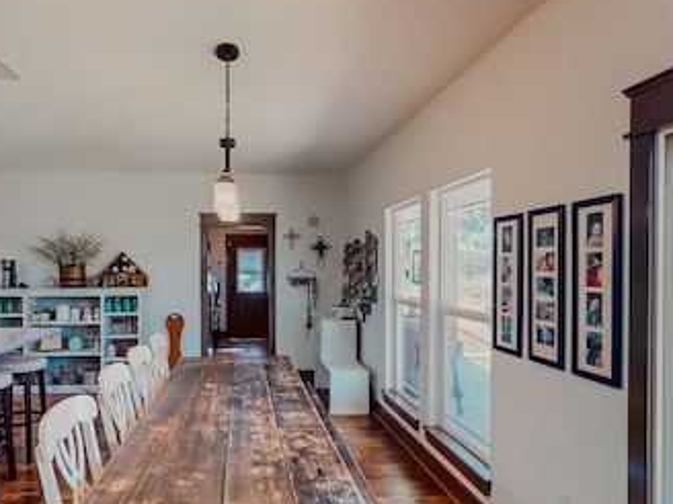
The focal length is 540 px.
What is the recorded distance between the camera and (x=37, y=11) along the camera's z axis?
2.26 m

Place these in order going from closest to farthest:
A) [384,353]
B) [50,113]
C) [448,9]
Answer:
[448,9]
[50,113]
[384,353]

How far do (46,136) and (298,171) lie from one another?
109 inches

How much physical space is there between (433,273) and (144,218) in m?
3.70

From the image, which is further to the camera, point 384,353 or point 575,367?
point 384,353

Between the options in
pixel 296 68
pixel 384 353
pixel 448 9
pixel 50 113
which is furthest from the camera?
pixel 384 353

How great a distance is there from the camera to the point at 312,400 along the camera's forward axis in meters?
2.62

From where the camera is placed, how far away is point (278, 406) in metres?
2.48

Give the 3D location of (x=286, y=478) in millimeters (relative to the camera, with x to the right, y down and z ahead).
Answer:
(-165, 707, 1652)

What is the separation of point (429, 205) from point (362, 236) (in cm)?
194

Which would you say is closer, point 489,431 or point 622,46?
point 622,46

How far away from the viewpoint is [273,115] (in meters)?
3.96

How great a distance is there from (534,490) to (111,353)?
471cm

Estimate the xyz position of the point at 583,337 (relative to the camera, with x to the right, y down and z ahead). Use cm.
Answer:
(92, 33, 220)

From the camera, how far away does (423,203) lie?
403 centimetres

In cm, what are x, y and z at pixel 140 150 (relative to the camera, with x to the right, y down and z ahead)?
(-187, -95, 495)

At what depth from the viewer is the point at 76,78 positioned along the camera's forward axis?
10.1ft

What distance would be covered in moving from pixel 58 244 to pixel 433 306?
4294 millimetres

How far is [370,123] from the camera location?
436 centimetres

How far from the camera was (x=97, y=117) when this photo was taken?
387 centimetres

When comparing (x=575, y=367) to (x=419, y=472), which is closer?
(x=575, y=367)

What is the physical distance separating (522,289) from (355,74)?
153 cm

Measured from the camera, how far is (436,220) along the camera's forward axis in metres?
3.94
